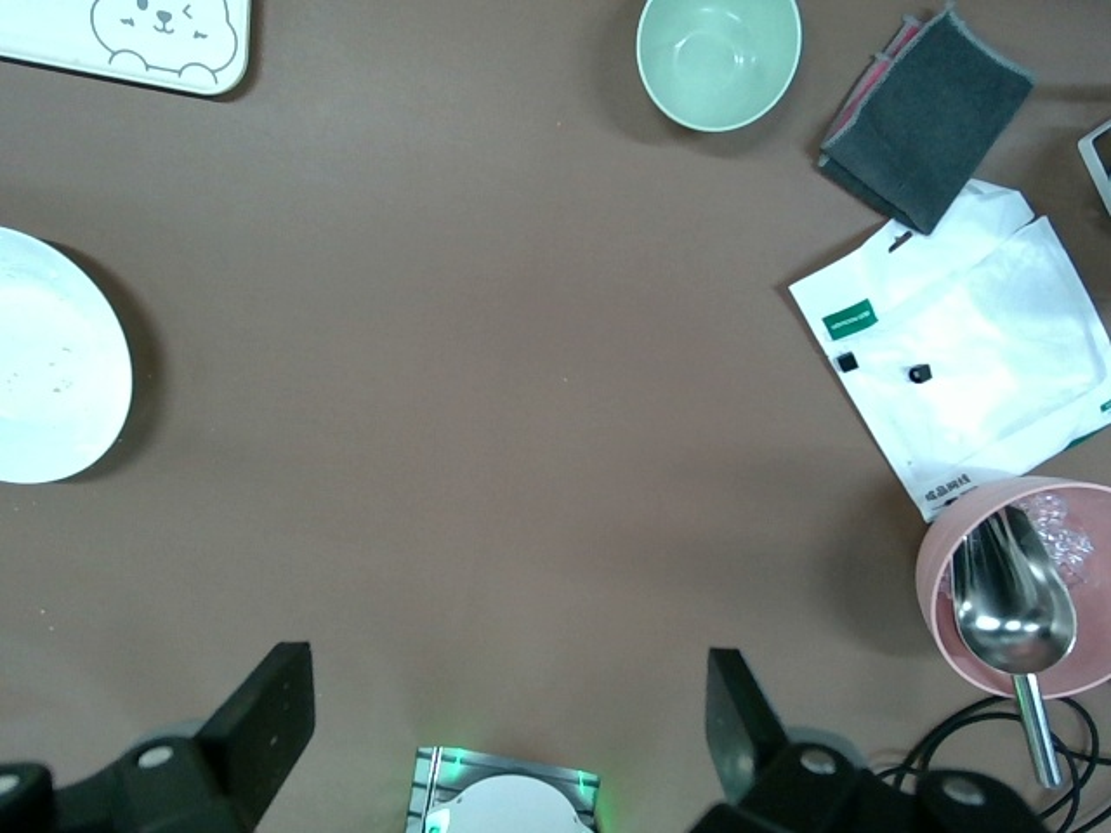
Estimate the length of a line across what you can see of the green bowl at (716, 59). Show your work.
True size ≈ 11.6 cm
Edge pixels: (639, 65), (795, 65)
Apparent size = 795 - 639 = 156 px
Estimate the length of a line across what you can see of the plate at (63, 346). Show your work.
True size ≈ 19.1 cm
Edge pixels: (65, 259), (65, 476)
Apparent size = 476 - 259 = 217 px
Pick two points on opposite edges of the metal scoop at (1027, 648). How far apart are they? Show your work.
True size ≈ 7.6 cm
Edge pixels: (993, 667), (1074, 624)
Apparent size = sqrt((1074 - 993)^2 + (667 - 624)^2) = 92 px
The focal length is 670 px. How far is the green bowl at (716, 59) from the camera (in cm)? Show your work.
Depth = focal length * true size / apparent size = 670 * 11.6 / 156 = 49.8 cm
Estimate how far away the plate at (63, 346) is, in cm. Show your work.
Depth = focal length * true size / apparent size = 670 * 19.1 / 217 = 59.0 cm
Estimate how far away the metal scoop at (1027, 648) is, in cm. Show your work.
Depth = focal length * true size / apparent size = 670 * 7.6 / 92 = 55.3 cm
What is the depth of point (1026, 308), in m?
0.57
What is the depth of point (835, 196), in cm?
56.1
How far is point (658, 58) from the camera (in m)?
0.52
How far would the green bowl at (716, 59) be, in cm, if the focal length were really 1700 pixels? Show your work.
Depth = focal length * true size / apparent size = 1700 * 11.6 / 156 = 126.4 cm
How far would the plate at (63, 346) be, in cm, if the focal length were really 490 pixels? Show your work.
Depth = focal length * true size / apparent size = 490 * 19.1 / 217 = 43.1 cm
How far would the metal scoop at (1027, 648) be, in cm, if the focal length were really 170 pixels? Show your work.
Depth = focal length * true size / apparent size = 170 * 7.6 / 92 = 14.0 cm
